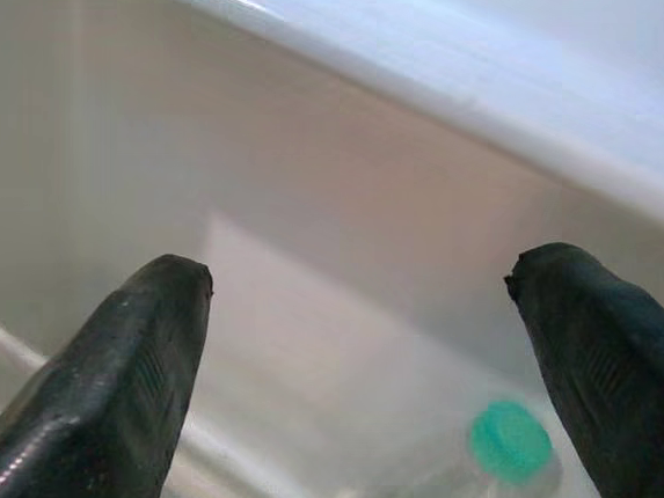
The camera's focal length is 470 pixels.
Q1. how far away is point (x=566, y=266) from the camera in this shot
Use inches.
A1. 3.3 in.

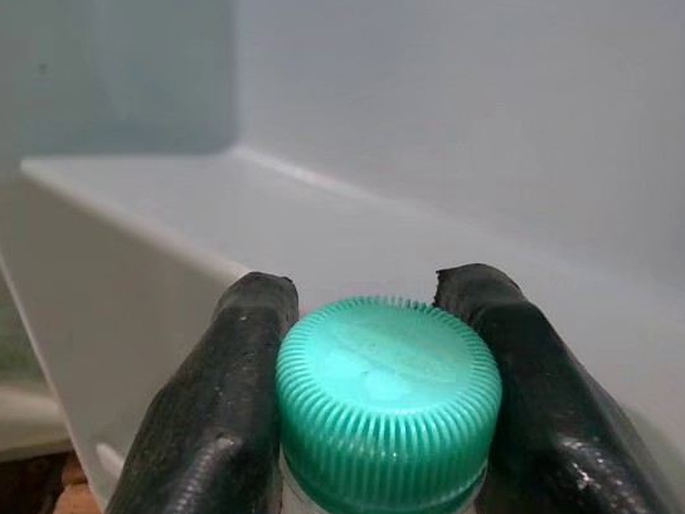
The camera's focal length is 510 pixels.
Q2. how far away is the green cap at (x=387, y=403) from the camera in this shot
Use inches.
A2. 2.4 in.

